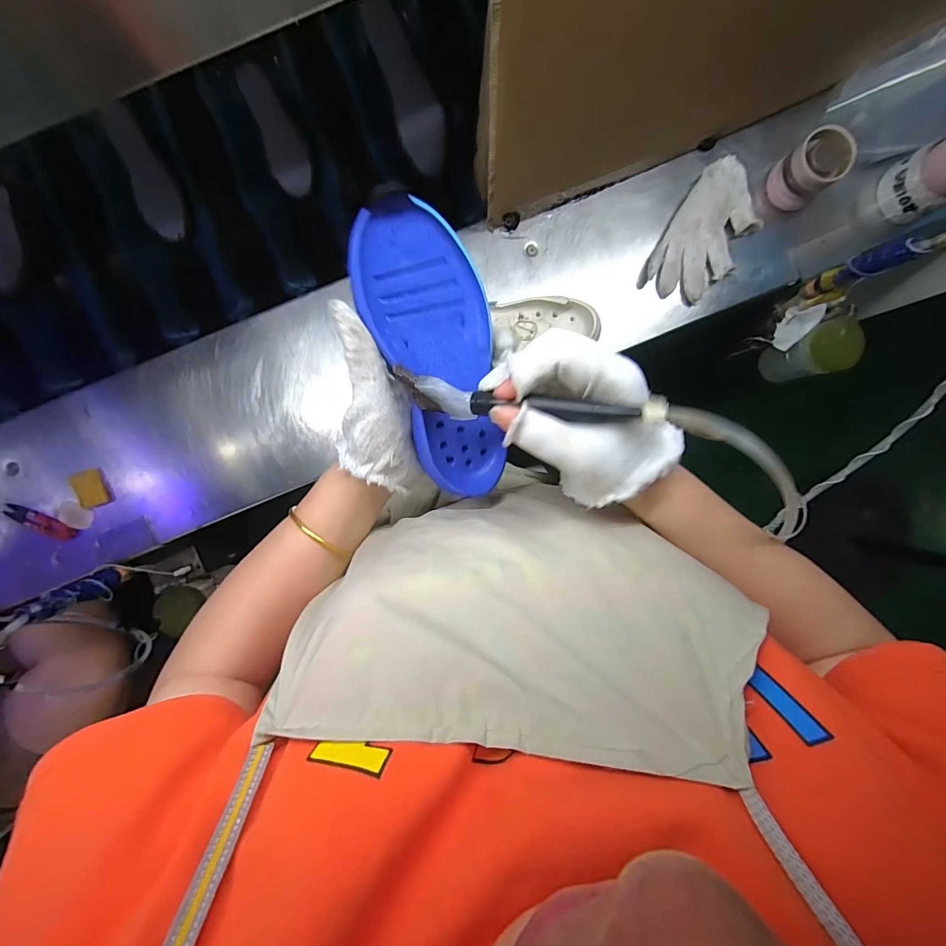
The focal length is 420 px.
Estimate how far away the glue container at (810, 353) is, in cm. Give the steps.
Edge pixels: (762, 378), (863, 329)
Physical size: about 18.3 cm
Size in the image = sqrt((863 - 762)^2 + (378 - 329)^2) = 112 px
Depth = focal length * physical size / size in the image = 420 * 18.3 / 112 = 68.6 cm
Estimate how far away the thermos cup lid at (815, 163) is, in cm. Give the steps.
Edge pixels: (764, 205), (852, 135)
Physical size: about 14.4 cm
Size in the image = sqrt((852 - 764)^2 + (205 - 135)^2) = 112 px
Depth = focal length * physical size / size in the image = 420 * 14.4 / 112 = 54.0 cm
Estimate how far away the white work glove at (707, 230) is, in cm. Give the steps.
Edge pixels: (743, 165), (659, 297)
Physical size: about 21.0 cm
Size in the image = sqrt((743 - 659)^2 + (297 - 165)^2) = 156 px
Depth = focal length * physical size / size in the image = 420 * 21.0 / 156 = 56.5 cm
